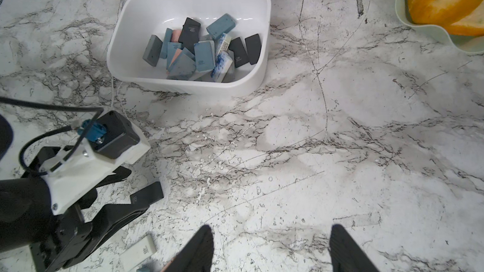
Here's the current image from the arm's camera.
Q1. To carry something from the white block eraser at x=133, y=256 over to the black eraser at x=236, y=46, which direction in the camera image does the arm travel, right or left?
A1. right

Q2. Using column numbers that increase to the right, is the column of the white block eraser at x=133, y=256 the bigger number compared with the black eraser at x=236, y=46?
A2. no

